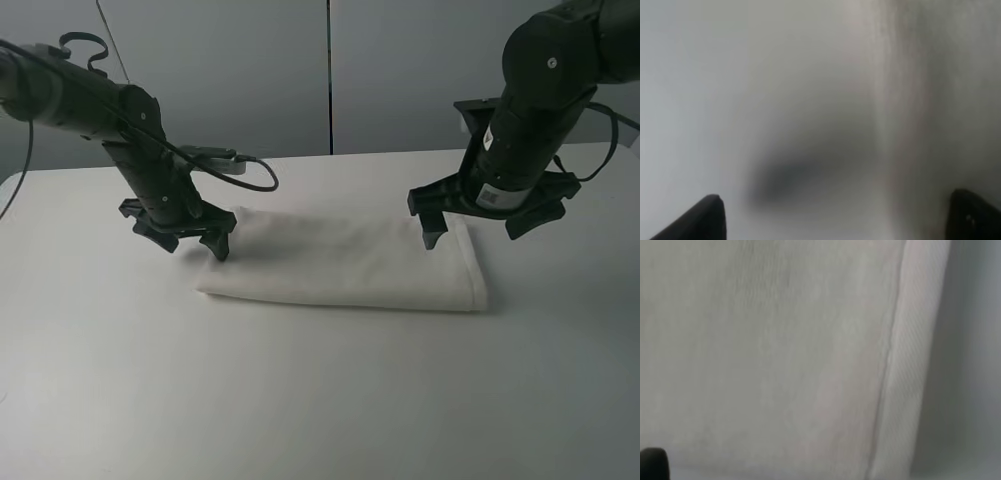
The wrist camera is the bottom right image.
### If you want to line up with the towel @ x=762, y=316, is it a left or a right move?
Left

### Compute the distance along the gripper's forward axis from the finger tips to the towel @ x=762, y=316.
Around 10 centimeters

